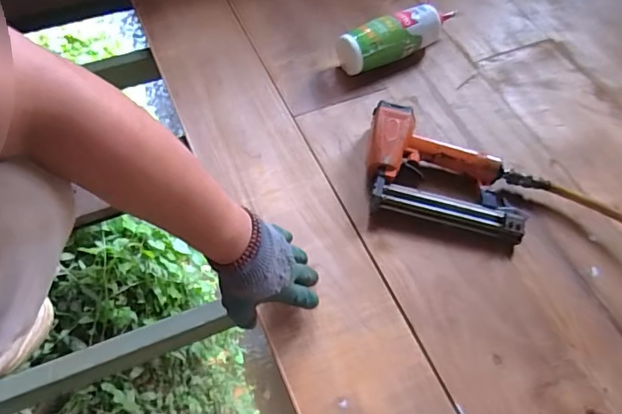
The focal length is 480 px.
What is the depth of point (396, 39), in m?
0.81
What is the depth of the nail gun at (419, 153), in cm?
70.3
